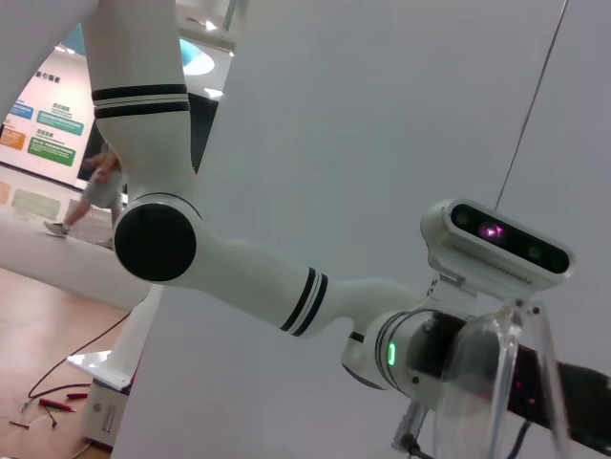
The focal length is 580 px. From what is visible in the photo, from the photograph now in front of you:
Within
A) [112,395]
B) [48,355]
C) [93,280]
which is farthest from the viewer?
[93,280]

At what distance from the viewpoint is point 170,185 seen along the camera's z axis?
0.456m

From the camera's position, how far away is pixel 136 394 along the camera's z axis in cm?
78.7

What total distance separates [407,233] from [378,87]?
186mm

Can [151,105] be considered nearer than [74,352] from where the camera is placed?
Yes

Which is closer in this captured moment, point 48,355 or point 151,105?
point 151,105

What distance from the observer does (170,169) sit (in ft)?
1.484

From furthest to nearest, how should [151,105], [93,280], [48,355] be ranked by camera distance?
[93,280], [48,355], [151,105]

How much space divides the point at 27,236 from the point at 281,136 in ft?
11.143

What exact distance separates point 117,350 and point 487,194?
170.8cm

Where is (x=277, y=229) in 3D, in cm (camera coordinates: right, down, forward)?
(-4.5, -0.3, 74.4)

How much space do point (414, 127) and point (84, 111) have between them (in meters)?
3.839

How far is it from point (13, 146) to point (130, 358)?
9.172 ft

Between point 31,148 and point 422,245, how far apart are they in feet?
13.331

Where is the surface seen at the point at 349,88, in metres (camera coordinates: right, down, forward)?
(0.047, -0.180, 0.728)

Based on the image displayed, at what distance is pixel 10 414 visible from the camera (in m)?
2.039

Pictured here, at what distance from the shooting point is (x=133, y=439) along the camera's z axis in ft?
2.572

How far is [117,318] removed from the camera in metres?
3.113

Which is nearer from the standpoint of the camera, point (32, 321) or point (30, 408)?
point (30, 408)

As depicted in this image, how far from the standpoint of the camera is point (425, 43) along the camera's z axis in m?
0.716

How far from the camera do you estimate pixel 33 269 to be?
134.12 inches

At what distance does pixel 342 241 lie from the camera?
73.3 cm

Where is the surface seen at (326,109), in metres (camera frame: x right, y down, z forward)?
(0.019, -0.154, 0.732)
